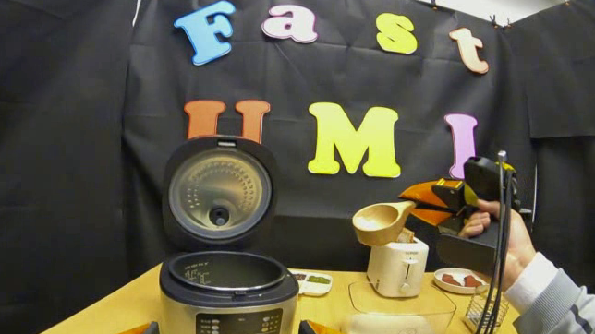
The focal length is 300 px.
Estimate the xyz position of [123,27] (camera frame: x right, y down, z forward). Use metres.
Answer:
(-0.684, -0.708, 0.956)

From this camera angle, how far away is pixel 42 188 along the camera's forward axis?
2.106 ft

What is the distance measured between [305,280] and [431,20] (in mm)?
1441

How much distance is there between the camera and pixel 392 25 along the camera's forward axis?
1169 millimetres

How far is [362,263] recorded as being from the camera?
1.018 meters

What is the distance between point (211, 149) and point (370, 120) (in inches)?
30.58

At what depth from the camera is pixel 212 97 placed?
106.3cm

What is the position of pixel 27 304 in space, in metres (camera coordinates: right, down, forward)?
(-0.792, 0.451, 0.503)

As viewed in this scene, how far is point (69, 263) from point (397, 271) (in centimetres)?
100.1

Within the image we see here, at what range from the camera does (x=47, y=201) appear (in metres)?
0.653

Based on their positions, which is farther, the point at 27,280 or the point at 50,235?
the point at 50,235

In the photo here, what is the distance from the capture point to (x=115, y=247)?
2.956 feet

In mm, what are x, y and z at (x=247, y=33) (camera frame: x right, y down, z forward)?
(-182, -644, 1115)

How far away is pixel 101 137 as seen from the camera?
0.878 meters

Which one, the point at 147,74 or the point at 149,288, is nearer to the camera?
the point at 149,288

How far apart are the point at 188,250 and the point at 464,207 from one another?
19.03 inches

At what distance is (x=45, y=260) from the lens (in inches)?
24.07

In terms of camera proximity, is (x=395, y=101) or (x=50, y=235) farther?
(x=395, y=101)

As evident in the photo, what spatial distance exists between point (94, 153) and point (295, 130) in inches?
28.72

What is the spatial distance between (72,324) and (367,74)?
4.229 ft

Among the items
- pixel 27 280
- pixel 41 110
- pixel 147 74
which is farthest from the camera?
pixel 147 74

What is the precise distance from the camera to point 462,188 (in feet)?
1.165

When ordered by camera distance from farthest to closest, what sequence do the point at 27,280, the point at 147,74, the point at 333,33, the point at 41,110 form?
the point at 333,33 → the point at 147,74 → the point at 41,110 → the point at 27,280
